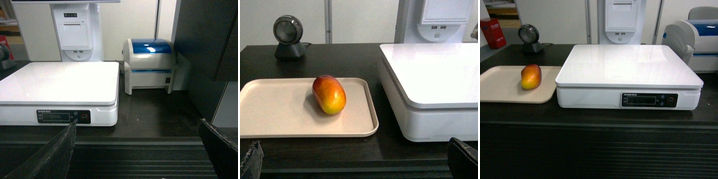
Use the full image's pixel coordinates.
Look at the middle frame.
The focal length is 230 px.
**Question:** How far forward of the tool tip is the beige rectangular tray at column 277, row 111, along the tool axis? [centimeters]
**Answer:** 33.0

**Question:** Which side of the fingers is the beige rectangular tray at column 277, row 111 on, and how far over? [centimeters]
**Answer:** left by 12.6

